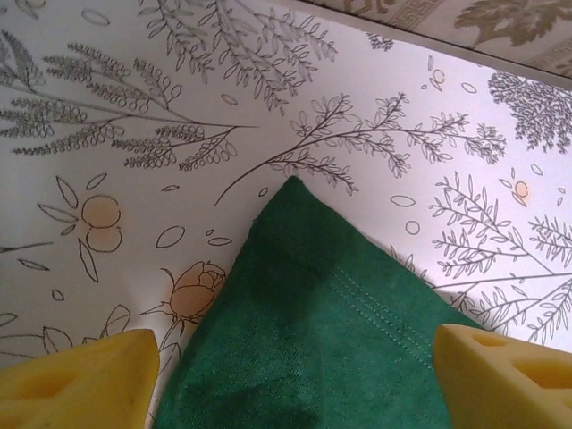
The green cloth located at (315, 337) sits 2.8 centimetres from the gripper's fingertips.
